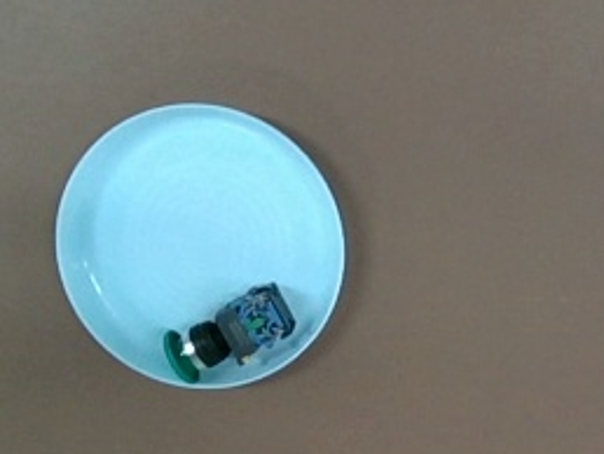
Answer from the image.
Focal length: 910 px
does the point at (209,111) exceed 300 millimeters in distance from the camera
a. No
b. Yes
Answer:
b
How much distance separates the camera from the point at (357,111)?
a. 336 millimeters
b. 583 millimeters
Answer:
b
depth from camera for the point at (125,106)
a. 609 millimeters
b. 326 millimeters
Answer:
a
Is distance camera to the point at (396,338) smaller than 460 millimeters?
a. Yes
b. No
Answer:
b
